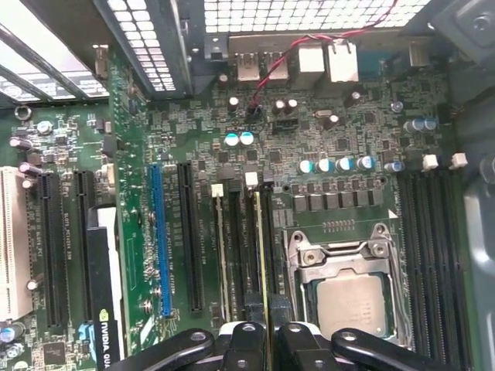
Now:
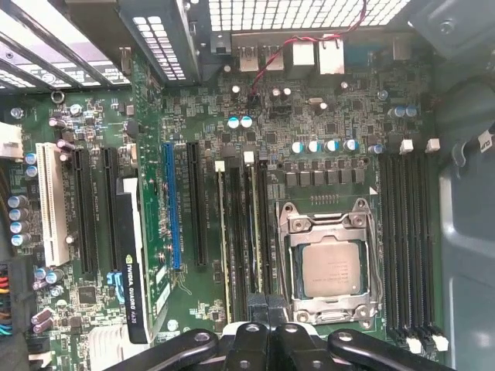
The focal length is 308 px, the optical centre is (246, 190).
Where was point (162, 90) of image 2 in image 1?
[148, 103]
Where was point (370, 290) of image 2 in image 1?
[396, 331]
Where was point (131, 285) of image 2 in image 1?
[106, 350]
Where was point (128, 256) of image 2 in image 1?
[103, 311]
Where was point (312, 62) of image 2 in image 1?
[321, 69]
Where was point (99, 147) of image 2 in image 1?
[72, 170]
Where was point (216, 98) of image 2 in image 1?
[211, 112]
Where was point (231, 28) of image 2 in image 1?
[229, 29]
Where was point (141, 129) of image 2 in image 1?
[121, 145]
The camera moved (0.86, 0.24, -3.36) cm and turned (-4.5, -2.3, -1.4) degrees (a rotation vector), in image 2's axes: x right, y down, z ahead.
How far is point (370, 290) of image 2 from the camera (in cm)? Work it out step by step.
Match in image 1: (396, 331)
Lens distortion: small
Corrected for the turn = (396, 331) rotated by (4.5, 2.3, 1.4) degrees = (403, 309)
Disparity in x = 403 − 370 = 33 px
Pixels from centre = 403 − 246 = 157 px
Depth = (focal length × move right − pixels from centre × move ahead) / disparity = (308 × 0.86 − 157 × (-3.36)) / 33 = (264.88 − (-527.52)) / 33 = 792.4 / 33 = 24.0 cm
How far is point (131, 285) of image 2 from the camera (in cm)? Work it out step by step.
Match in image 1: (106, 350)
Lens distortion: small
Corrected for the turn = (106, 350) rotated by (4.5, 2.3, 1.4) degrees = (122, 315)
Disparity in y = 315 − 285 = 30 px
Pixels from centre = 315 − 190 = 125 px
Depth = (focal length × move down − pixels from centre × move ahead) / disparity = (308 × 0.24 − 125 × (-3.36)) / 30 = (73.92 − (-420)) / 30 = 493.92 / 30 = 16.5 cm
